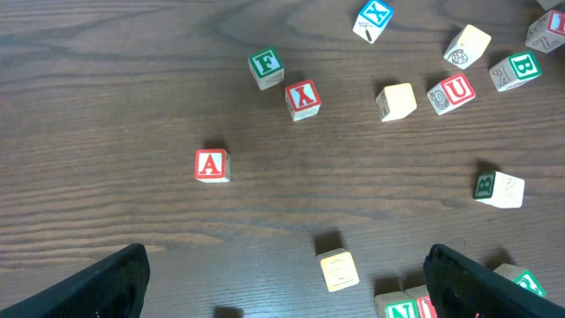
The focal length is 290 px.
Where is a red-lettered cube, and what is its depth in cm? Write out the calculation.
Pixel: (213, 164)
Edges: (195, 166), (229, 166)
Apparent size = 229 − 195 = 34 px
Real size ≈ 3.4 cm
Depth = focal length × real size ÷ apparent size = 290 × 3.4 ÷ 34 = 29.0 cm
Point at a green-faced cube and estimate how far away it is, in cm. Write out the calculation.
Pixel: (266, 63)
Edges: (259, 52), (275, 84)
Apparent size = √((275 − 259)² + (84 − 52)²) = 36 px
Real size ≈ 3.8 cm
Depth = focal length × real size ÷ apparent size = 290 × 3.8 ÷ 36 = 30.6 cm
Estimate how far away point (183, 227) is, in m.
0.306
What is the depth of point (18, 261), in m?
0.297
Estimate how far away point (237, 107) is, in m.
0.331
